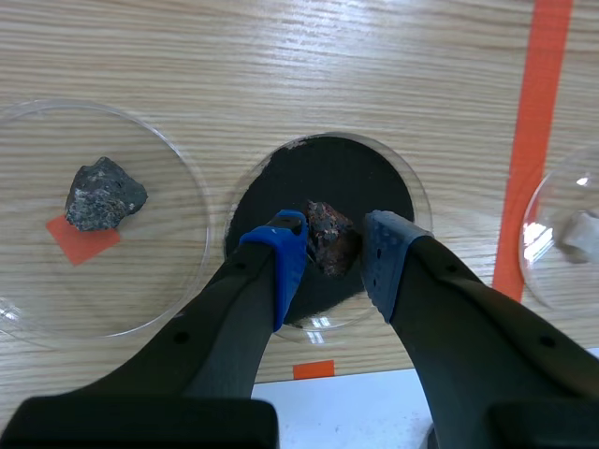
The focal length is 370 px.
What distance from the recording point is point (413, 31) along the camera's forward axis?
0.156 meters

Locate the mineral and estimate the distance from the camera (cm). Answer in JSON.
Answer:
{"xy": [328, 235], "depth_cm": 14.7}

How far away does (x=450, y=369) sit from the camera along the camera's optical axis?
0.095 meters

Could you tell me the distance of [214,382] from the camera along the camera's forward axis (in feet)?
0.250

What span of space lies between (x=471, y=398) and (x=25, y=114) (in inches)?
6.62

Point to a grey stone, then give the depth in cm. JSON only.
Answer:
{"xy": [105, 194], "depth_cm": 12.3}

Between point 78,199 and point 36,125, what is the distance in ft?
0.122

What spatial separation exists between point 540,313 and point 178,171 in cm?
20.1

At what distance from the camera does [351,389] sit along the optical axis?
183 millimetres

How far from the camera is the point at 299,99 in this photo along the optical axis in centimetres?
15.1

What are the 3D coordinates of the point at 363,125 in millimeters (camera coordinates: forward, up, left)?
(159, 46, -26)

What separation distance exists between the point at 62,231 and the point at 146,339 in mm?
55

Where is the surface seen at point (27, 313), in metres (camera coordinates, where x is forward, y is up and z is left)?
(0.144, -0.033, 0.109)

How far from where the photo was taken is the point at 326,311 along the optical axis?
0.172 metres

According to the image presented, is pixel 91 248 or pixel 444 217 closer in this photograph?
pixel 91 248

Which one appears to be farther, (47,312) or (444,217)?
(444,217)

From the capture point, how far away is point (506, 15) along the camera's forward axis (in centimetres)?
16.3

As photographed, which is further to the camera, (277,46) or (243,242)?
(277,46)

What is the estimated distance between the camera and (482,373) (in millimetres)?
82
